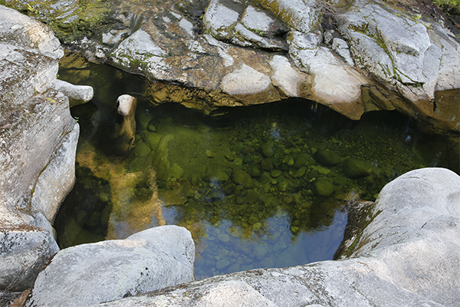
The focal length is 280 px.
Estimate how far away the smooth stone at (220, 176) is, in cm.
548.8
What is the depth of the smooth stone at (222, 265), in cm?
437.3
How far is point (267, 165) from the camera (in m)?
5.76
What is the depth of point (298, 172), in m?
5.70
